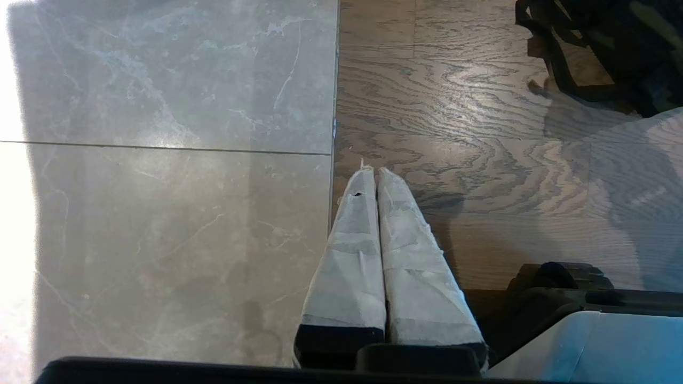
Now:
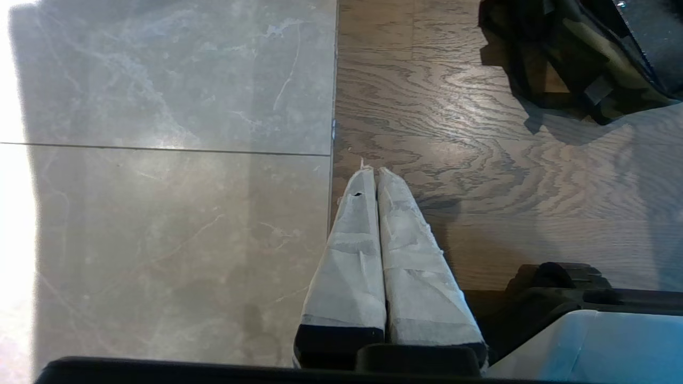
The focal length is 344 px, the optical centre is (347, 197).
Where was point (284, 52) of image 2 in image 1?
[284, 50]
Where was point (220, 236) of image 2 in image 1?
[220, 235]
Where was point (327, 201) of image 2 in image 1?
[327, 200]
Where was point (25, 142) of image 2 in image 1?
[25, 140]
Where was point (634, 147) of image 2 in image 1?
[638, 146]
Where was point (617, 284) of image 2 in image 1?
[619, 284]
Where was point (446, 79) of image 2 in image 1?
[448, 77]
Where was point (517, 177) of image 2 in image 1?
[519, 176]
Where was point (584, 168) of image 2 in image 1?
[586, 168]
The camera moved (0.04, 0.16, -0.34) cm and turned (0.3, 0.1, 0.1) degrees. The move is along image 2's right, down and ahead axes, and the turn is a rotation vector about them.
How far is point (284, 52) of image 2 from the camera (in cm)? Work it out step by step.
In image 1: (284, 50)
Lens distortion: small
Corrected for the turn = (284, 50) rotated by (-0.3, -0.1, -0.1) degrees = (283, 52)
Disparity in x = 283 - 284 = -1 px, too small to triangulate
Depth by eye ~ 57.9 cm
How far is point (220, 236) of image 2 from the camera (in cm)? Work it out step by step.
In image 1: (220, 235)
Lens distortion: small
Corrected for the turn = (220, 235) rotated by (-0.3, -0.1, -0.1) degrees = (219, 237)
Disparity in x = 219 - 220 = -1 px, too small to triangulate
Depth by eye ~ 58.9 cm
